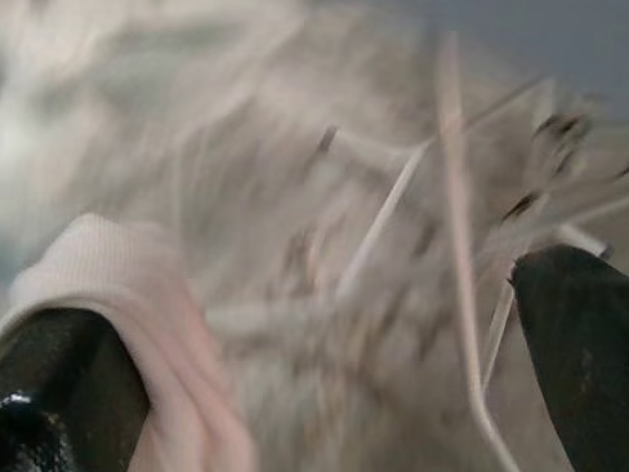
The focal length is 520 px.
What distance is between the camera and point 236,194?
0.915 m

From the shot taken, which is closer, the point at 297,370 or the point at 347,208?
the point at 297,370

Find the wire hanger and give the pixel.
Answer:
[458, 270]

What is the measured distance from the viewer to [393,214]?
929 mm

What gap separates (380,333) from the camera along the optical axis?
821 millimetres

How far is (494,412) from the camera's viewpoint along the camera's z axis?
30.82 inches

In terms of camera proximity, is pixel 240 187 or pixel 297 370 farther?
pixel 240 187

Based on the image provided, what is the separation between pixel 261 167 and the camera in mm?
952

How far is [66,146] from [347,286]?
1.828 ft

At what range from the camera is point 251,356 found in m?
0.775

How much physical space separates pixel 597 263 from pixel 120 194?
888 mm

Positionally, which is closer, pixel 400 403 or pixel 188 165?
pixel 400 403

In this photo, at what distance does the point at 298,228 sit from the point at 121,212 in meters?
0.298

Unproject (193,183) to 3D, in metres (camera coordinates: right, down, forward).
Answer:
(-0.210, -0.090, 0.915)

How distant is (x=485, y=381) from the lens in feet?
2.637

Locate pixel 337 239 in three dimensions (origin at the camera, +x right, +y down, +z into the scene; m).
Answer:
(0.040, 0.007, 0.891)

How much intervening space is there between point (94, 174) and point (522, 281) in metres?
0.911

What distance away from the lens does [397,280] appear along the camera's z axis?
2.855 ft
